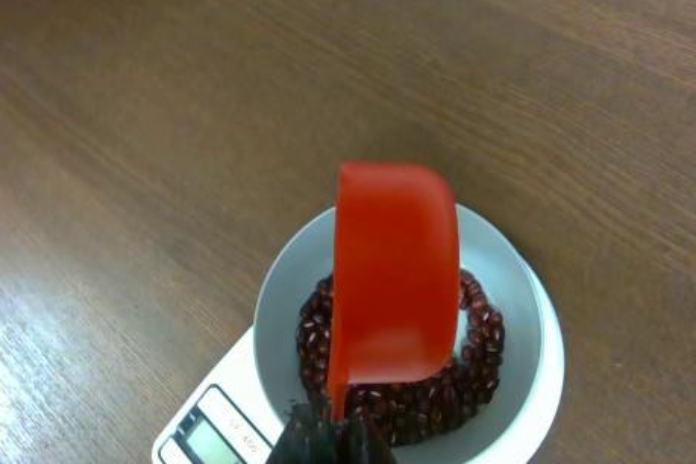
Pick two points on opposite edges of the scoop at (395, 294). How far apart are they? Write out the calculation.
Actual size ≈ 2.7 cm
Endpoints: (333, 291), (457, 297)
Apparent size = √((457 − 333)² + (297 − 291)²) = 124 px
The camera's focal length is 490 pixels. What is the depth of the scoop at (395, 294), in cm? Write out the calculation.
Depth = focal length × actual size / apparent size = 490 × 2.7 / 124 = 10.7 cm
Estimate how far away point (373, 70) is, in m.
0.350
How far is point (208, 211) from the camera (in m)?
0.343
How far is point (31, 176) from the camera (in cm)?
39.4
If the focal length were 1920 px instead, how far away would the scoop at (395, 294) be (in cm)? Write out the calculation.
Depth = focal length × actual size / apparent size = 1920 × 2.7 / 124 = 41.8 cm
